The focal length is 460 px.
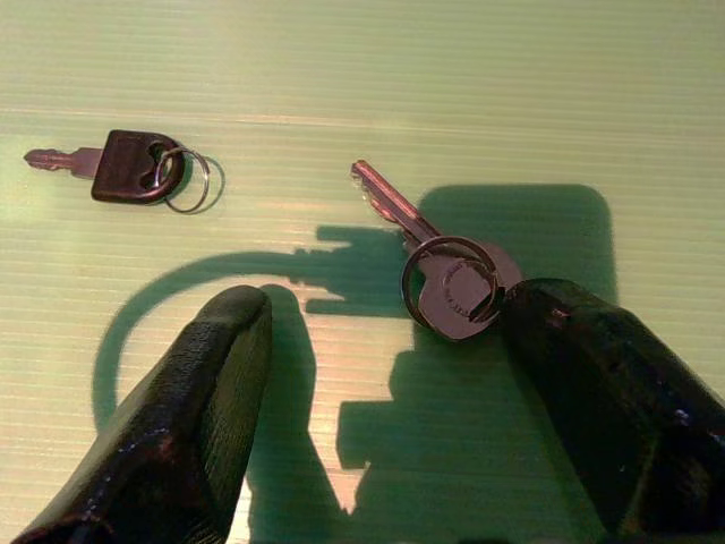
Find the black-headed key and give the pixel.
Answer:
[126,168]

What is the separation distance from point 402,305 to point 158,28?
0.110 m

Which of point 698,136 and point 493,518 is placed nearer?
point 493,518

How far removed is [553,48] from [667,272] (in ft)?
0.228

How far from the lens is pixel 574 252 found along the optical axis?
0.379ft

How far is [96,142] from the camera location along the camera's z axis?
0.415ft

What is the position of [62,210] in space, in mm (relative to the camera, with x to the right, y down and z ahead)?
(-80, -16, 122)

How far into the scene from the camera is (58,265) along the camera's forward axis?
0.388 ft

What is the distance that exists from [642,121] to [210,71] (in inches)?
4.79

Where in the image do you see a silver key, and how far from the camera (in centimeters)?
(448, 279), 10.7 centimeters

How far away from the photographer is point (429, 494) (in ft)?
0.329

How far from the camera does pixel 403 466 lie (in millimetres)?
102

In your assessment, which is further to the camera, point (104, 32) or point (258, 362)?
point (104, 32)

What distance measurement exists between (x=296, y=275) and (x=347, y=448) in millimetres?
43

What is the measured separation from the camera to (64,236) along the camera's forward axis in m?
0.120

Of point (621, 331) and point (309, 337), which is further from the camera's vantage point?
point (309, 337)

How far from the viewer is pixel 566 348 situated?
0.254ft

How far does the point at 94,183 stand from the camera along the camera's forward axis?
0.384 ft

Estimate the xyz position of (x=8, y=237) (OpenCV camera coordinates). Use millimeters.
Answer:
(-94, -9, 121)
